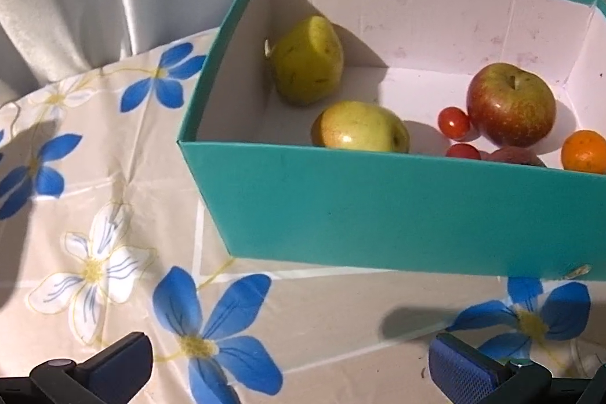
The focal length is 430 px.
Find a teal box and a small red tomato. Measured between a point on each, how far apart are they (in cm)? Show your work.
Teal box: pixel (418, 29), depth ≈ 33.0 cm
Small red tomato: pixel (453, 121), depth ≈ 30.4 cm
Offset in the image plane ≈ 9.0 cm
Depth offset = 33.0 - 30.4 = 2.6 cm
Straight-line distance = √(offset in the image plane² + depth offset²) = √(9.0² + 2.6²) = 9.4 cm
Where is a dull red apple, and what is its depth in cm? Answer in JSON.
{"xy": [511, 105], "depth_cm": 26.3}
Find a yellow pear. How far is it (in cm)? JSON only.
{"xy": [305, 58], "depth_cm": 31.0}
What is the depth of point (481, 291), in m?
0.25
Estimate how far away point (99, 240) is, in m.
0.31
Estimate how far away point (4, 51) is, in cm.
38.7
